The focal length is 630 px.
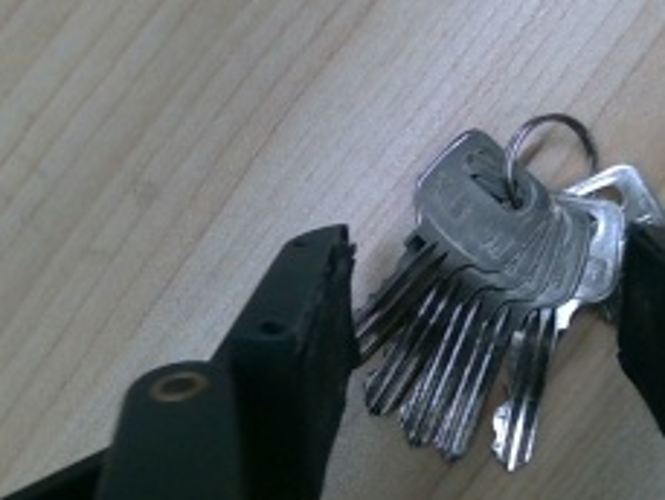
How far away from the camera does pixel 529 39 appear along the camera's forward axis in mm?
117

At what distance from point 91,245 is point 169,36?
0.046 metres

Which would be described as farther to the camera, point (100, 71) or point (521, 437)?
point (100, 71)

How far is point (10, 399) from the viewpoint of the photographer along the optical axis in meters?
0.139

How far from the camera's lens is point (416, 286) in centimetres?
11.7

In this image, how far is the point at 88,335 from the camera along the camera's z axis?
13.6cm

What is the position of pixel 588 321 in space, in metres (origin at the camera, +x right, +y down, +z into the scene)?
(0.047, 0.013, 0.112)

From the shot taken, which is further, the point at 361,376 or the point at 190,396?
the point at 361,376

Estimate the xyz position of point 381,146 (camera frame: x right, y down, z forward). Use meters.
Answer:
(0.010, -0.020, 0.123)

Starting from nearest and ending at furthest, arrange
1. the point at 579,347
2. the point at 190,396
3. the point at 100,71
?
the point at 190,396 → the point at 579,347 → the point at 100,71

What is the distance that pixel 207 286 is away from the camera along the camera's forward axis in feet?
0.428

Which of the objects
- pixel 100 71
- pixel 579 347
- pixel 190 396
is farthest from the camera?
pixel 100 71

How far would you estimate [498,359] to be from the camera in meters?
0.114

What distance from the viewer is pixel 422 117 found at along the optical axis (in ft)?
0.399

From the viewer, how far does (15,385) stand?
139 millimetres

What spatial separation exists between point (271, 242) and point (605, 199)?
6.5 cm

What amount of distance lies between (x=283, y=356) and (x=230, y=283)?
59mm

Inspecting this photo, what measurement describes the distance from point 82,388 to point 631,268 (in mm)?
108

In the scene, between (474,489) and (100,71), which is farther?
(100,71)

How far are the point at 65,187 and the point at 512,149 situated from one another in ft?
0.302

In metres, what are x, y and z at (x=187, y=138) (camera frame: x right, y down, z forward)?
(-0.029, -0.023, 0.133)

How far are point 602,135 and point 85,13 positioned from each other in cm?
11.0

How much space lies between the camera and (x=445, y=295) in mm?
115
